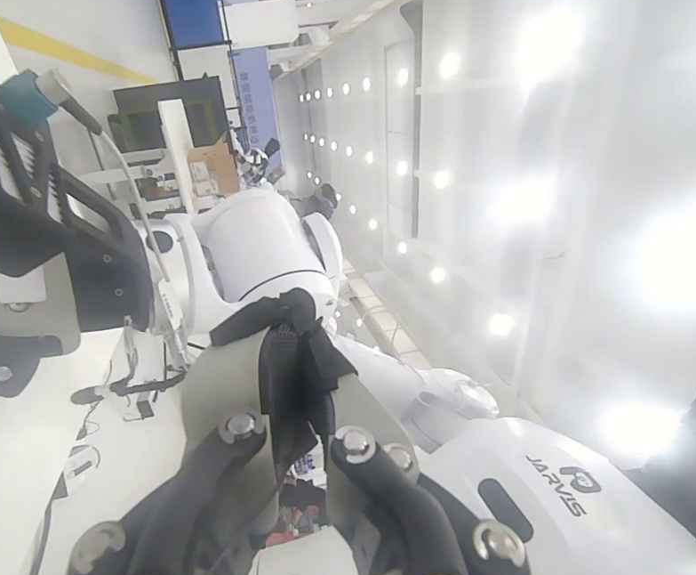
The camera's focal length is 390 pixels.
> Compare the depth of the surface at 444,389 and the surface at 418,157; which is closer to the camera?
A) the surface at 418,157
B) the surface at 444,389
B)
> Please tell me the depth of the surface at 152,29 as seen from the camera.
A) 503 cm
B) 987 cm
A)
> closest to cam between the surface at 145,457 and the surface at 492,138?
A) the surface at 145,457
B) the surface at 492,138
A)
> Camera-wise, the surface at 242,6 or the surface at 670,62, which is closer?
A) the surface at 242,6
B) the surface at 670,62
B)
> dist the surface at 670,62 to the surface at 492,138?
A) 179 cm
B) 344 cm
A)
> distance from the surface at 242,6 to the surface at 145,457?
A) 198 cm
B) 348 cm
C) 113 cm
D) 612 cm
D)
